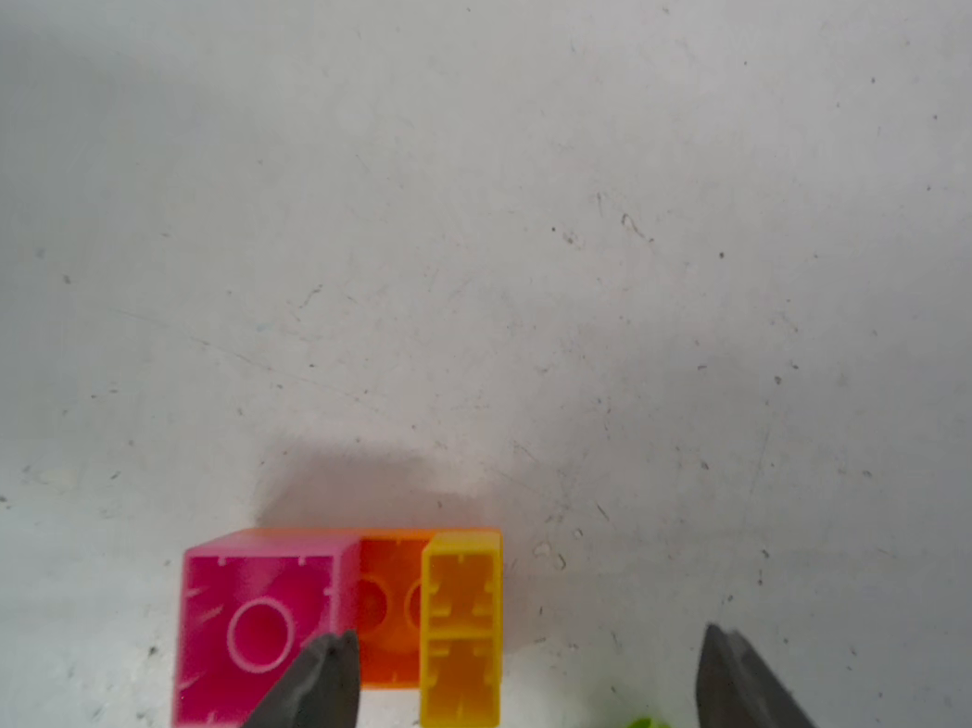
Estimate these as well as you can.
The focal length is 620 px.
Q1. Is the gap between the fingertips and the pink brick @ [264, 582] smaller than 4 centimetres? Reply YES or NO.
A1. NO

